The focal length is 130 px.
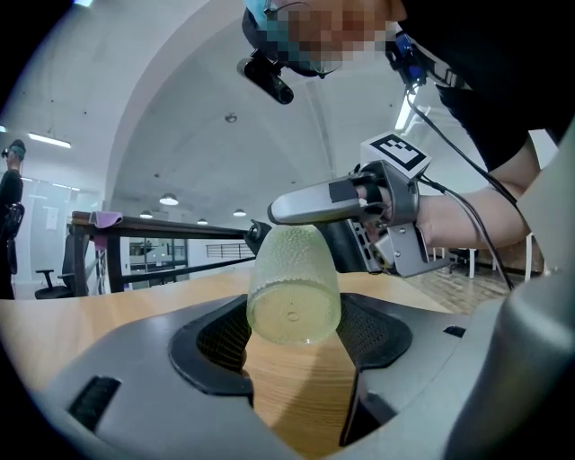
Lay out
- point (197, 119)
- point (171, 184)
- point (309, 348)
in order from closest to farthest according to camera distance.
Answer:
point (309, 348), point (197, 119), point (171, 184)

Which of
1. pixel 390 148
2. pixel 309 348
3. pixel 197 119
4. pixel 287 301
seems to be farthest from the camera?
pixel 197 119

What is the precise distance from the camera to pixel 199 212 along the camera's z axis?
214.25 inches

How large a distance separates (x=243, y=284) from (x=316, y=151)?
3.960 meters

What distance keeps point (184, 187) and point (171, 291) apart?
16.880 feet

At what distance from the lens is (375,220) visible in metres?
0.129

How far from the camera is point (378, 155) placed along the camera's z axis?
0.111 m

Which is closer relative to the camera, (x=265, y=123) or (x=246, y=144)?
(x=265, y=123)

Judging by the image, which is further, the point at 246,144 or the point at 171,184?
the point at 171,184

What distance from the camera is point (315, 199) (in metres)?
0.105

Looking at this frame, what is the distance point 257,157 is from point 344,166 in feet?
9.583

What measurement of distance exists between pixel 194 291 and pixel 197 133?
3341 mm

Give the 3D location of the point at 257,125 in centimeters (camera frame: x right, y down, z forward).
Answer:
(-68.9, -218.6, 239.5)

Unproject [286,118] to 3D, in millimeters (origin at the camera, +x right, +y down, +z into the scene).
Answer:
(-84, -2277, 2315)

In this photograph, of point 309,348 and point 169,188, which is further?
point 169,188

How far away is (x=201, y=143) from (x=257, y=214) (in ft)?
11.417

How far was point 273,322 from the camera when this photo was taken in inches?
3.11

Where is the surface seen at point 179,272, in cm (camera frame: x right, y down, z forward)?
(-54.9, 21.6, 54.3)

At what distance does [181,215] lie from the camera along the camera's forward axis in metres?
4.971

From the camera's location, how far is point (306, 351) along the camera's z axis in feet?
0.455

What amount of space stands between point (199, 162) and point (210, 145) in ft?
2.291

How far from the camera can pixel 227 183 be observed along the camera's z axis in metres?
4.396

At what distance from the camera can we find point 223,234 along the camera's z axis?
0.837m
